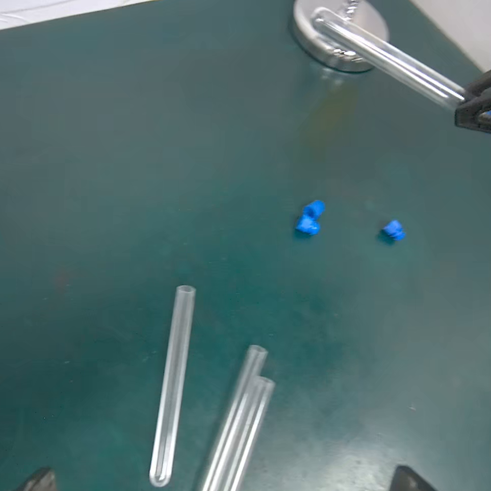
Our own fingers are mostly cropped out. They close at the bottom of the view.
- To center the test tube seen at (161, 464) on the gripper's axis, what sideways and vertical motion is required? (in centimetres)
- The gripper should go 5 centimetres left and 14 centimetres down.
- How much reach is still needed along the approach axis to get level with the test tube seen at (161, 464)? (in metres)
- Still 0.12 metres.
